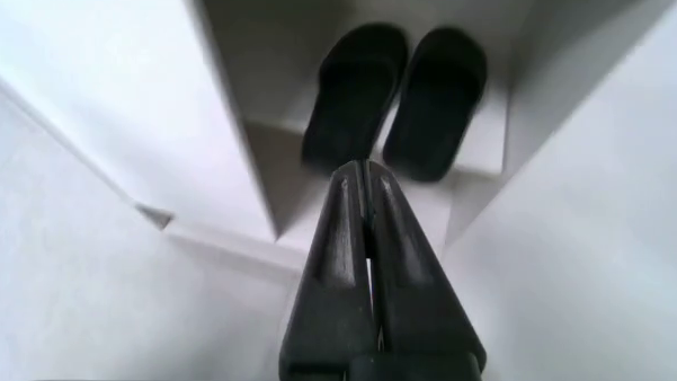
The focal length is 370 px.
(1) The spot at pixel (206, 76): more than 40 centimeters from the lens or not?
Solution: no
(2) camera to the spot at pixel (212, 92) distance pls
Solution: approx. 27.6 centimeters
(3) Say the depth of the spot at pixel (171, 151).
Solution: approx. 36.8 centimeters
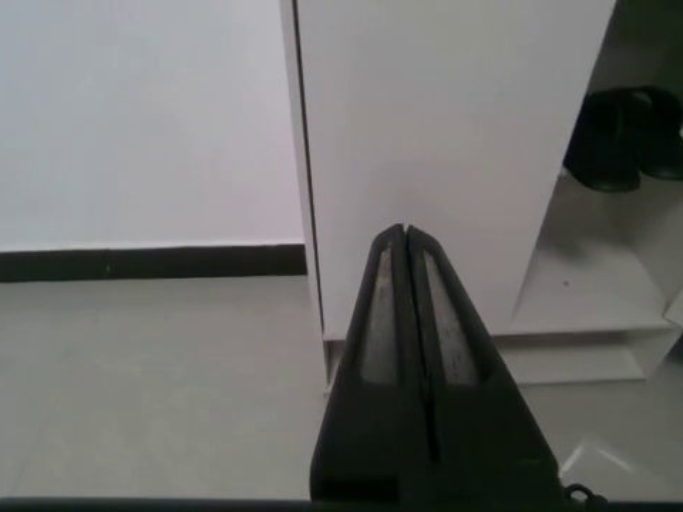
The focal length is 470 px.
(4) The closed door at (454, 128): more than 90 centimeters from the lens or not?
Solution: no
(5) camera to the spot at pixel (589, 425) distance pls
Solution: approx. 70.8 centimeters
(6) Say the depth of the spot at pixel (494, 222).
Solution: approx. 51.7 centimeters
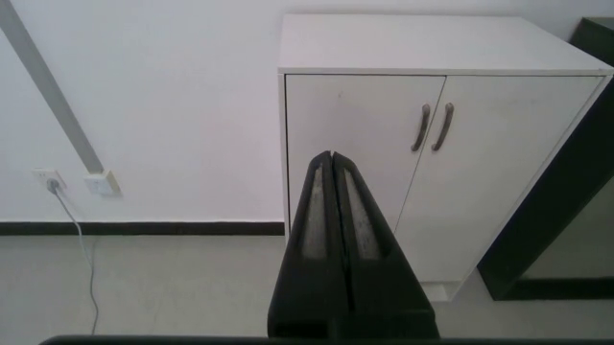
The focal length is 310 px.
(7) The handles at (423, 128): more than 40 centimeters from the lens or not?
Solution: yes
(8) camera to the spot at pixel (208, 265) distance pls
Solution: approx. 114.1 centimeters
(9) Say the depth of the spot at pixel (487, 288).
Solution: approx. 110.7 centimeters
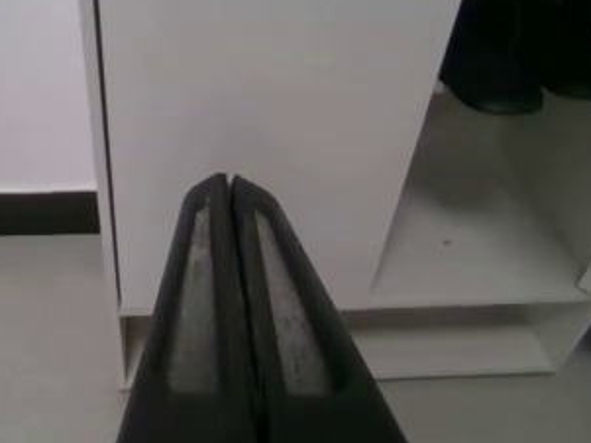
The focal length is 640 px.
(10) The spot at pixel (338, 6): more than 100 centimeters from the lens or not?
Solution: no
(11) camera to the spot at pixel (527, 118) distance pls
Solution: approx. 89.4 centimeters
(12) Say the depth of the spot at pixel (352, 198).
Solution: approx. 59.9 centimeters
